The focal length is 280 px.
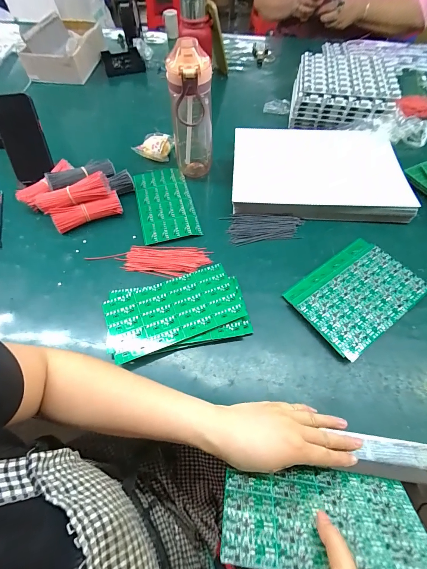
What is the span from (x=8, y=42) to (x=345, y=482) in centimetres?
136.3

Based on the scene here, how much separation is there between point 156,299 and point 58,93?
79.4cm

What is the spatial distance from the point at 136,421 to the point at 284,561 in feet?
0.574

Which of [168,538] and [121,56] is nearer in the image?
[168,538]

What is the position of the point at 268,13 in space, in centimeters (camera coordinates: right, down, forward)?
(21.7, -107.1, 111.0)

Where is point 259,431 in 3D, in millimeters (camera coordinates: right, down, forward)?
(49, 156, 298)

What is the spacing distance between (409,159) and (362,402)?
565 mm

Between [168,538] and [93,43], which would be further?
[93,43]

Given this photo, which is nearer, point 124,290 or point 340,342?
point 340,342

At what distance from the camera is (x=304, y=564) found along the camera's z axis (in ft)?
0.769

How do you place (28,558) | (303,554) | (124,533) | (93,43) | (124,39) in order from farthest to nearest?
1. (124,39)
2. (93,43)
3. (303,554)
4. (124,533)
5. (28,558)

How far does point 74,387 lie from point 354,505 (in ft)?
1.010

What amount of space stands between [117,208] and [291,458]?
47.2cm

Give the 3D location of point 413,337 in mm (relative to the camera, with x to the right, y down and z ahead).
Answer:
(288, 77, 404)

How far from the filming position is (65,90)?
80.7cm

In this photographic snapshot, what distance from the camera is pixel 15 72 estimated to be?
2.617 feet

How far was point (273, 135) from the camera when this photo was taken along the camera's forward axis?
628 millimetres

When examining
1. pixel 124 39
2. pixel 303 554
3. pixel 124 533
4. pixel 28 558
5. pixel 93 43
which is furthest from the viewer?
pixel 124 39

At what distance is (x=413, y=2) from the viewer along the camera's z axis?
858 millimetres

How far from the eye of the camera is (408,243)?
0.502 m

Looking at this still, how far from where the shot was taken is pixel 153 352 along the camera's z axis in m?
0.390

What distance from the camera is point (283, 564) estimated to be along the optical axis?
23.3 cm

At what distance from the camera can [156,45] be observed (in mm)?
924
